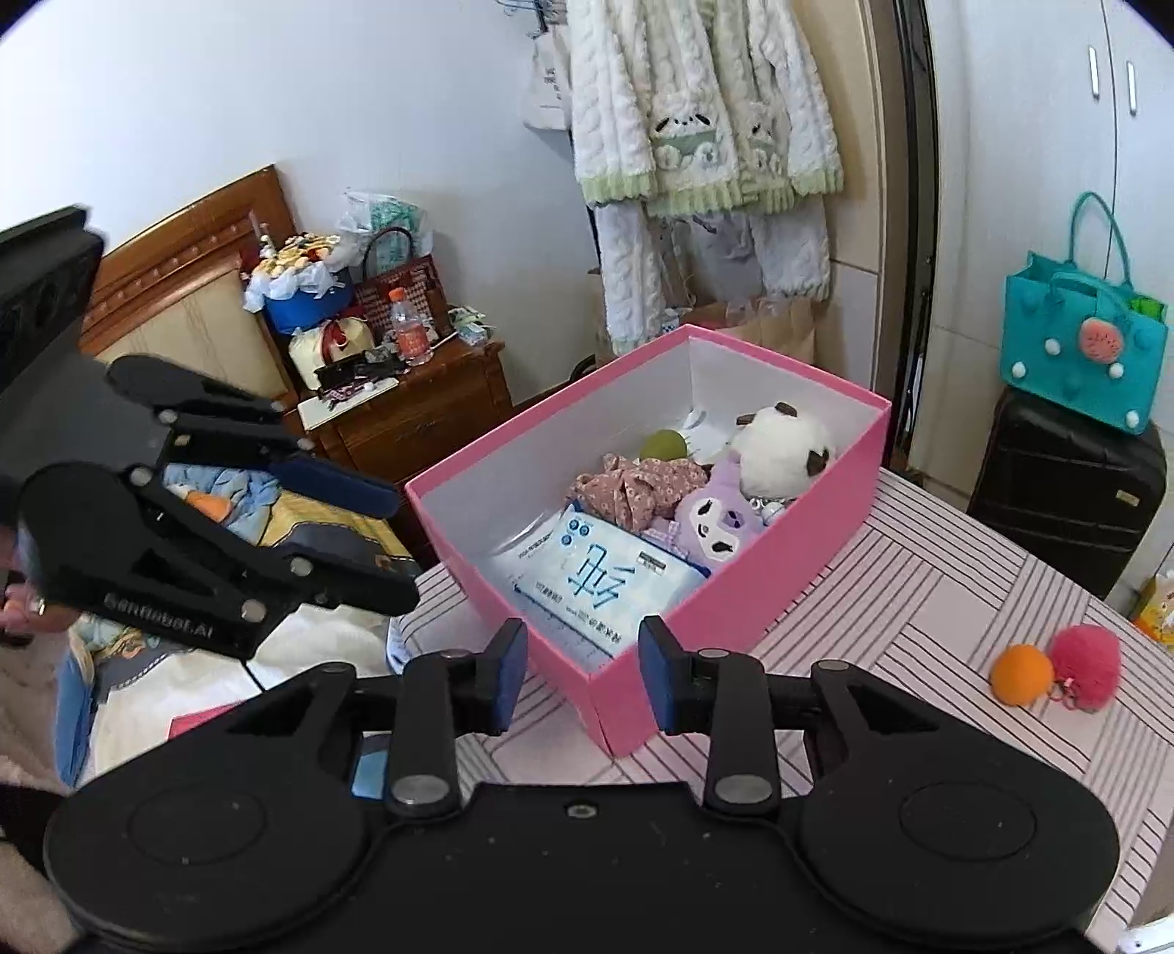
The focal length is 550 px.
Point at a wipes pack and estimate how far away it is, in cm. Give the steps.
Position in the image: (595, 580)
Opposite edges: (566, 625), (631, 535)
Size in pixels = √((631 - 566)² + (625 - 535)²) = 111 px
True size ≈ 7.8 cm
Depth = focal length × true size / size in pixels = 550 × 7.8 / 111 = 38.6 cm
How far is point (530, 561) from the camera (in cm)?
43.7
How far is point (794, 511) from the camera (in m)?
0.29
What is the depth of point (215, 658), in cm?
71.8
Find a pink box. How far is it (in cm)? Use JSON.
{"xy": [734, 588], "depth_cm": 28.4}
